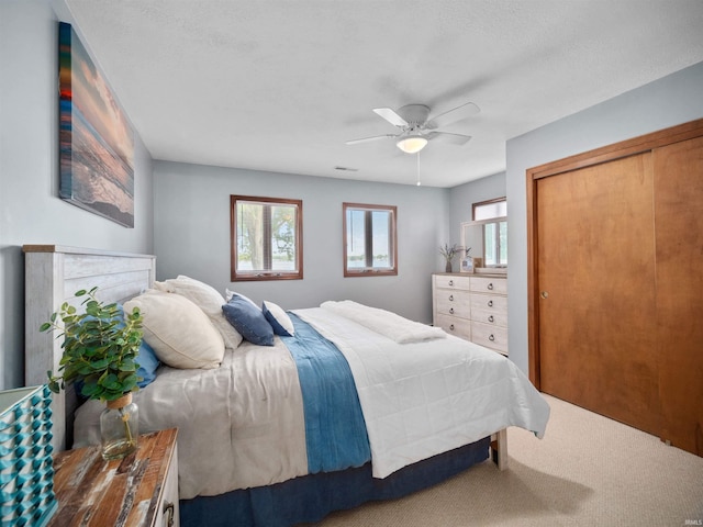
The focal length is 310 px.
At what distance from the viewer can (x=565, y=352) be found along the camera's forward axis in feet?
9.38

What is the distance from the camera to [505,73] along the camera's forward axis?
2.10 m

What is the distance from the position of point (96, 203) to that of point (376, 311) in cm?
209

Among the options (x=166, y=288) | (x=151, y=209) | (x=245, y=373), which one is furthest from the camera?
(x=151, y=209)

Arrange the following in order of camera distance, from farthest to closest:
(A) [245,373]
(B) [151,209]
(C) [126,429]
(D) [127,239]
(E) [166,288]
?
(B) [151,209], (D) [127,239], (E) [166,288], (A) [245,373], (C) [126,429]

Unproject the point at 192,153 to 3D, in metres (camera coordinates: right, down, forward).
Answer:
(-1.81, -1.26, 3.54)

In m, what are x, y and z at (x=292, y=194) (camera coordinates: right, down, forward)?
(-0.84, -0.98, 4.43)

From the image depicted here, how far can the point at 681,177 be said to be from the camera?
2.10m

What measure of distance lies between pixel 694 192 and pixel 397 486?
2.63 m

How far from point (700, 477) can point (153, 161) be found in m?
5.41

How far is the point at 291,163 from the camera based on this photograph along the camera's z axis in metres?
3.94

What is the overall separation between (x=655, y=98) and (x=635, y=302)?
150 centimetres

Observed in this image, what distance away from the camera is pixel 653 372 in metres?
2.29

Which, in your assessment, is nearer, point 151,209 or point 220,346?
point 220,346

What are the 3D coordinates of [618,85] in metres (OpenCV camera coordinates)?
(1.96, -1.31, 2.28)

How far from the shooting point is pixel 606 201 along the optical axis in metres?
2.54

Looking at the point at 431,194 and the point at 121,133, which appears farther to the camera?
the point at 431,194

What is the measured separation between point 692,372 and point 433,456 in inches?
73.8

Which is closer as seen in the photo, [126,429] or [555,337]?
[126,429]

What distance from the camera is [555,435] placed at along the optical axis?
2.30 metres

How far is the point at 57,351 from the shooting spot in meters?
1.14

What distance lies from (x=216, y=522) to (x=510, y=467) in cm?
170

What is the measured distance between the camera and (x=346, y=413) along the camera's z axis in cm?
151
